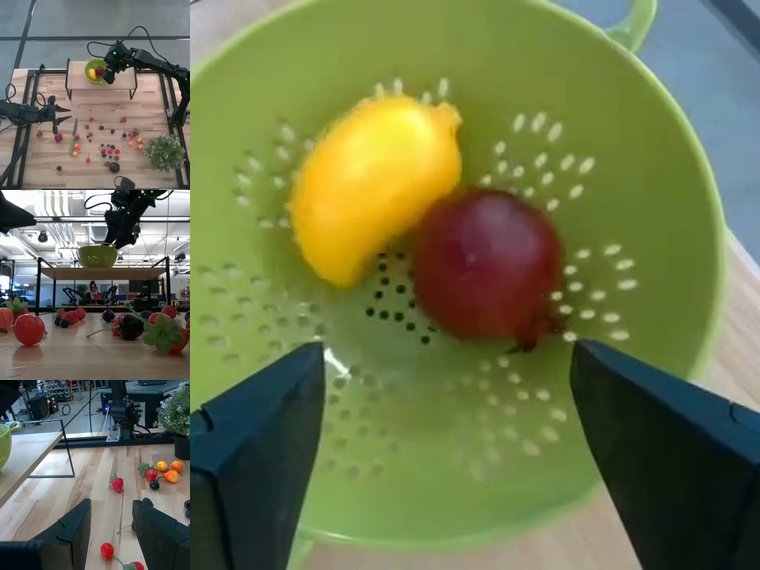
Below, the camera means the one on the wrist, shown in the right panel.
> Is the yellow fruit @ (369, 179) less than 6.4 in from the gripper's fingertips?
Yes
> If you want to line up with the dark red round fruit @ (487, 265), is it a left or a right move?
Right
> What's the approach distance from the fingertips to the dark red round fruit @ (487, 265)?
Approximately 1.6 in
